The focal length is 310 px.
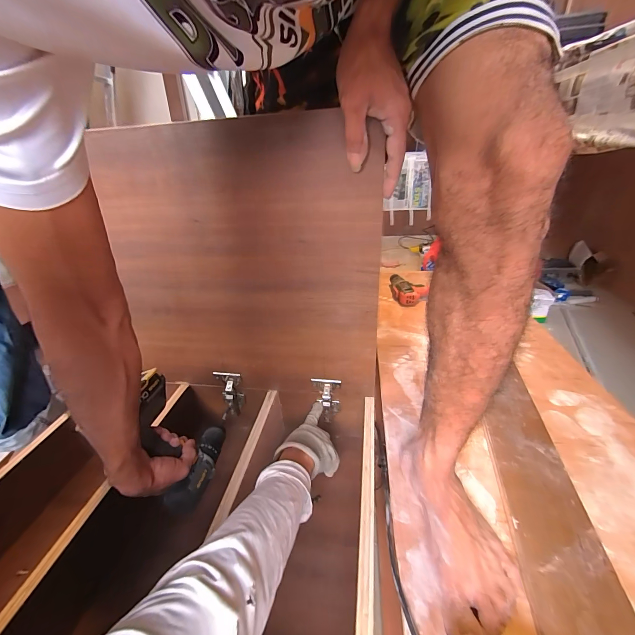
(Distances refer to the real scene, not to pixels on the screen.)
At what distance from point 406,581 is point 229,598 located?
262 mm

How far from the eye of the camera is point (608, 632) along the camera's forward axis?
0.319 metres

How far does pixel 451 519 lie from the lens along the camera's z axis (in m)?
0.389

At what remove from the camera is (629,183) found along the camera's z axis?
127.7 cm

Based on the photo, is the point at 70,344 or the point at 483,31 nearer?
the point at 483,31

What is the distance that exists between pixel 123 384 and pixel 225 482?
0.436 metres

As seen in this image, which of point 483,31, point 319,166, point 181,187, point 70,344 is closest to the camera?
point 483,31

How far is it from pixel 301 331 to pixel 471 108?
0.409 meters

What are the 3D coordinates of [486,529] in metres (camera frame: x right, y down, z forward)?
(0.222, 0.280, 0.405)

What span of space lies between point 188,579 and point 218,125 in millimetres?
461

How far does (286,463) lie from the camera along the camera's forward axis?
0.440 m

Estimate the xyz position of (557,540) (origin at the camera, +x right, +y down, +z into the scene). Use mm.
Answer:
(309, 288, 397)

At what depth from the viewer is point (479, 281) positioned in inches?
10.98

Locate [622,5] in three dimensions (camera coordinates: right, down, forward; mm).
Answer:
(1263, -1291, 1273)

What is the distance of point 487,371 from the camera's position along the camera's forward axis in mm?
321

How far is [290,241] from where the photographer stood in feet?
1.469

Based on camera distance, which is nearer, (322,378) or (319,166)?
(319,166)

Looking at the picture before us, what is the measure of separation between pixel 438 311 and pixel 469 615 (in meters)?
0.340

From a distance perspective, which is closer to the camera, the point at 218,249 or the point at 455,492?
the point at 455,492

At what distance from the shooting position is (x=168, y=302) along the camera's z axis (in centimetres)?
54.9

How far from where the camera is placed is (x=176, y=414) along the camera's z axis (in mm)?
720

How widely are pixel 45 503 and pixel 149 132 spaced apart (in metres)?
0.705

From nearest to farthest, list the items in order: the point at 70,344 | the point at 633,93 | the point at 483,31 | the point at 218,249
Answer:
the point at 483,31
the point at 70,344
the point at 218,249
the point at 633,93
